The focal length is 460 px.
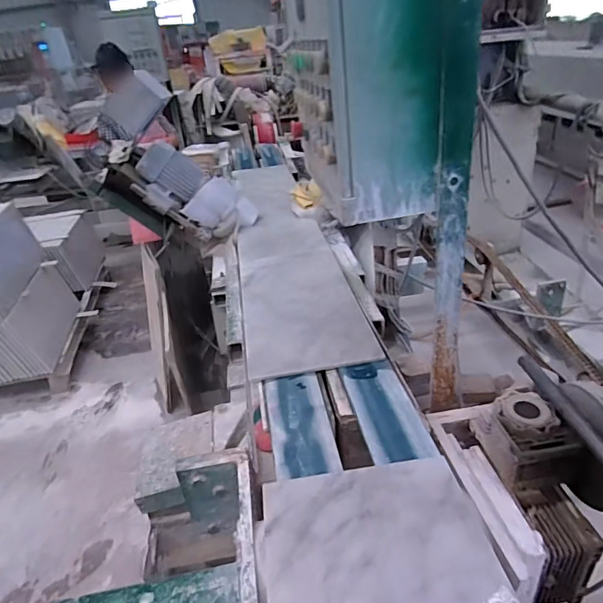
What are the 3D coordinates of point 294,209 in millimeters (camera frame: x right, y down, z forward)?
(-29, -371, 1847)

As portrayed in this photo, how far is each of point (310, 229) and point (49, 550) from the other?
1.39 m

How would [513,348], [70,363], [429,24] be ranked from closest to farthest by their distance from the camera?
1. [429,24]
2. [513,348]
3. [70,363]

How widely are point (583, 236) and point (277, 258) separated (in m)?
1.75

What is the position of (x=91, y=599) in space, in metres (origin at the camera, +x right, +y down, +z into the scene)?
(-0.328, 0.467, 0.719)

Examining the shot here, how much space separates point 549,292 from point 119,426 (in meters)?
1.93

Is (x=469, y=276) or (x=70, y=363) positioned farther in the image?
(x=469, y=276)

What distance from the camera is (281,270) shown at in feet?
4.65

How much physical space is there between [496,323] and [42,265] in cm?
209.5

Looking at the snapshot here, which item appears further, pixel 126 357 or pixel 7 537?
pixel 126 357

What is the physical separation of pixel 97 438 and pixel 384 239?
4.881ft

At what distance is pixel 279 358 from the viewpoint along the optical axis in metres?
1.04

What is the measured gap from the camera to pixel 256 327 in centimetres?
114.5

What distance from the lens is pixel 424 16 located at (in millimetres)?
594

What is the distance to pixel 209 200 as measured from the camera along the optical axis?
1.71 m

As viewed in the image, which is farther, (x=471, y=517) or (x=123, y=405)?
(x=123, y=405)

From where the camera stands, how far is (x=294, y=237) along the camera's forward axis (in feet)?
5.46

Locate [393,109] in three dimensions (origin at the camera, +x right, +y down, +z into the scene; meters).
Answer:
(0.131, -0.274, 0.656)

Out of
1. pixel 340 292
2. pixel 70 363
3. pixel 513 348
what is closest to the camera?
pixel 340 292

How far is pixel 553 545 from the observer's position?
2.331 ft

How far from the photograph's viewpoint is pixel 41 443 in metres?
1.87

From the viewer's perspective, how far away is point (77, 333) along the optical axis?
2.32 metres

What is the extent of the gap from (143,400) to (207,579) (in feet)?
4.79
